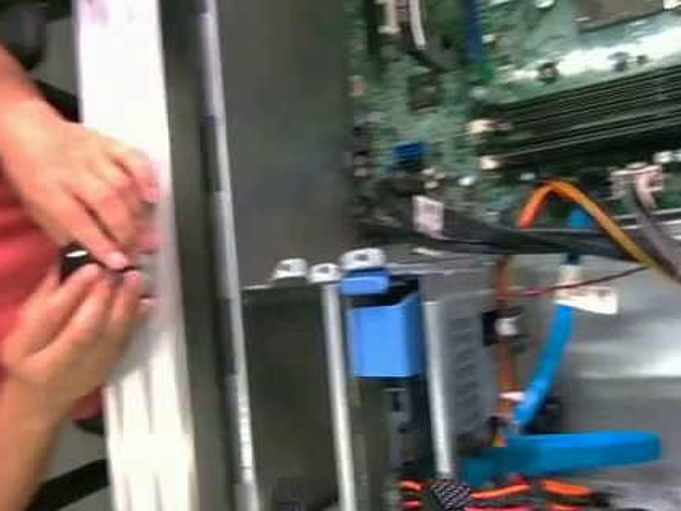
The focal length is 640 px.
further back: the outer case wall at (273, 159) or the surface at (159, 345)	The surface at (159, 345)
range to the surface at (532, 401)	11.5 inches
deeper object, the surface at (177, 425) vs the surface at (228, 194)	The surface at (177, 425)
the surface at (233, 391) distance from lens	10.3 inches
estimated 3D distance, the outer case wall at (273, 159) to the surface at (159, 345)	10.9 inches
the surface at (553, 284) distance from lens	12.5 inches
real distance the surface at (553, 284) to the surface at (233, 391)	6.5 inches
range to the surface at (617, 473)	13.5 inches
